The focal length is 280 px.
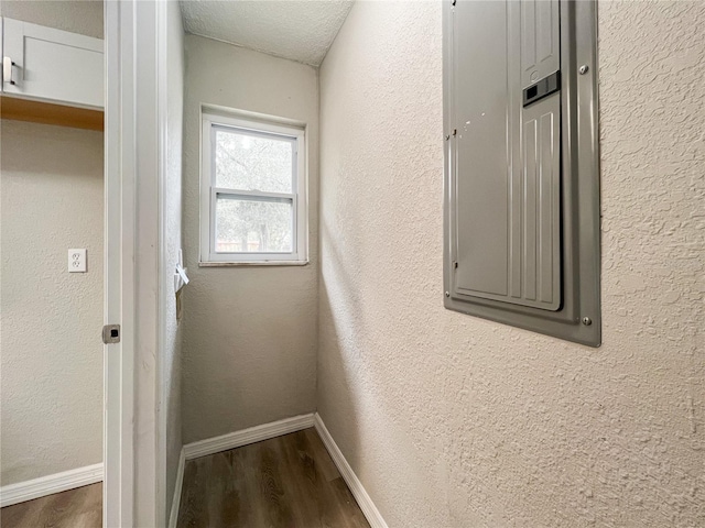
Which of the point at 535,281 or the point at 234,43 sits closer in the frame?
the point at 535,281

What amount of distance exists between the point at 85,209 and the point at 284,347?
1.31 meters

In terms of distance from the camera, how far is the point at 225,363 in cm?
174

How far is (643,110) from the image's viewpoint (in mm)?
452

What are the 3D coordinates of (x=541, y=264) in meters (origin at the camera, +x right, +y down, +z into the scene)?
(0.39, 0.00, 0.58)

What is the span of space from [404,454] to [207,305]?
133 centimetres

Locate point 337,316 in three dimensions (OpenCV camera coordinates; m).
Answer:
(-0.09, 0.30, 1.63)

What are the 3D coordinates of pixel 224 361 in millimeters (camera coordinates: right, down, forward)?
(-790, 600, 1733)

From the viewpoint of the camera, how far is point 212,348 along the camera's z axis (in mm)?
1703

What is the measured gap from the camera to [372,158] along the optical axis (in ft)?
4.06

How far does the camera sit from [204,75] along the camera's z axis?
1.67 m

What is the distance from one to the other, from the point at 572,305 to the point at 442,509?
2.52 feet

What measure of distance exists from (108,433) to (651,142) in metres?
1.51

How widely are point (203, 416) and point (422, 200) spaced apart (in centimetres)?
177

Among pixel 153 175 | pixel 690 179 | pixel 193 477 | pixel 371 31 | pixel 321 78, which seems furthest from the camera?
pixel 321 78

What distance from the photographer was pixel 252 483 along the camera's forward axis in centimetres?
148

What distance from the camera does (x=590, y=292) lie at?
1.67 ft

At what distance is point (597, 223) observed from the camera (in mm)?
499

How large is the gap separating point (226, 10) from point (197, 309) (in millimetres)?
1639

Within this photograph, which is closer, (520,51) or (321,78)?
(520,51)

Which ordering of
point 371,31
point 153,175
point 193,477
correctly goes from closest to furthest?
point 153,175 < point 371,31 < point 193,477

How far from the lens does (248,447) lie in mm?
1760

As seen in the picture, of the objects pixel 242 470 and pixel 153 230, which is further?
pixel 242 470
